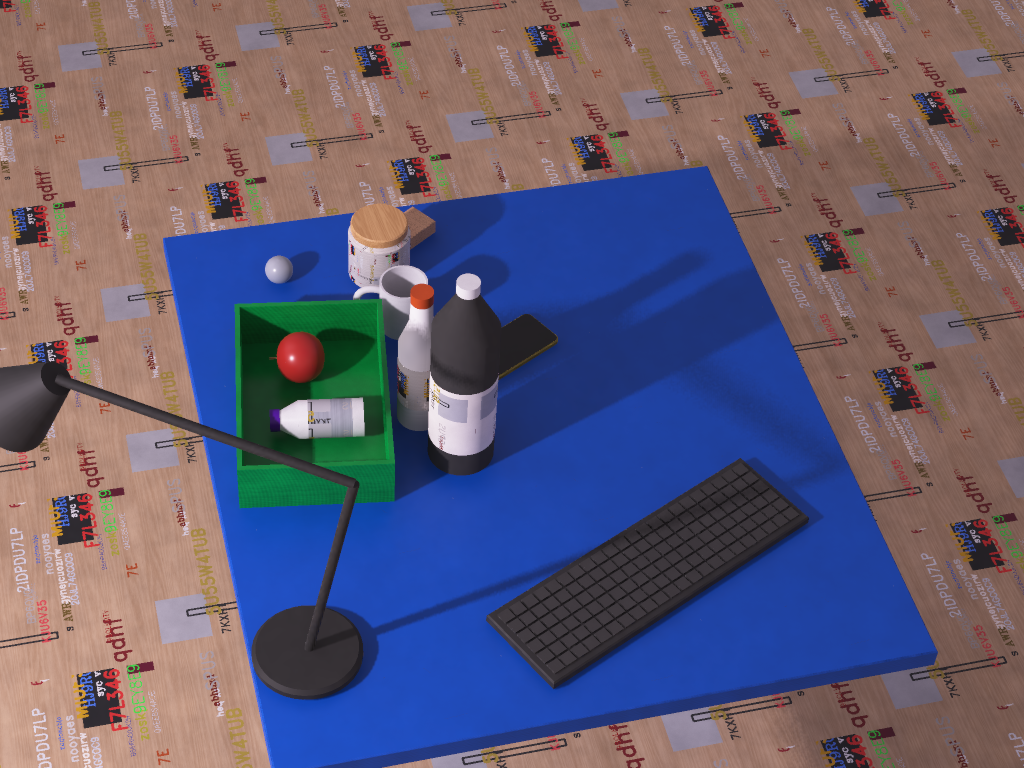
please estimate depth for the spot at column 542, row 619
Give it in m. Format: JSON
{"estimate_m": 2.63}
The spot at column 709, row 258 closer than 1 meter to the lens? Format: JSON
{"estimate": false}
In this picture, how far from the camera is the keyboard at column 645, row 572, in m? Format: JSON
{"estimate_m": 2.69}
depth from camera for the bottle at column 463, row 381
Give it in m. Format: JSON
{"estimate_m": 2.68}
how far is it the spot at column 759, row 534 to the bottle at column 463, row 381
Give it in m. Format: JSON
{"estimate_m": 0.43}
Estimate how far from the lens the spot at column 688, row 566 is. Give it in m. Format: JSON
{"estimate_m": 2.70}
